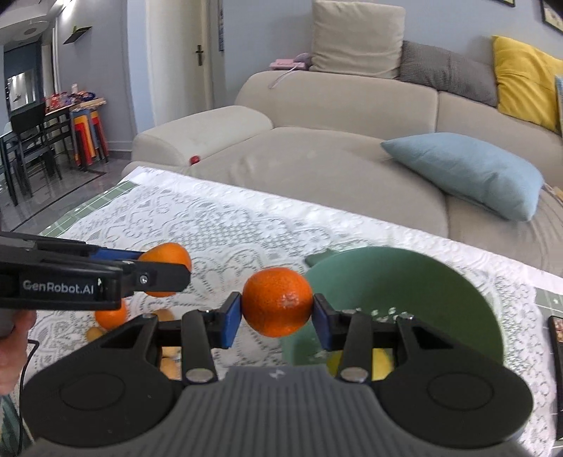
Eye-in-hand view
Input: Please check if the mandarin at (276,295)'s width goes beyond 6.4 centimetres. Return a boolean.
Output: false
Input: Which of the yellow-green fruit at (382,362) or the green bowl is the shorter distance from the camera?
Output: the yellow-green fruit
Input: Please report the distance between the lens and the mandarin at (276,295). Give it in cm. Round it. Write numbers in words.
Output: twelve centimetres
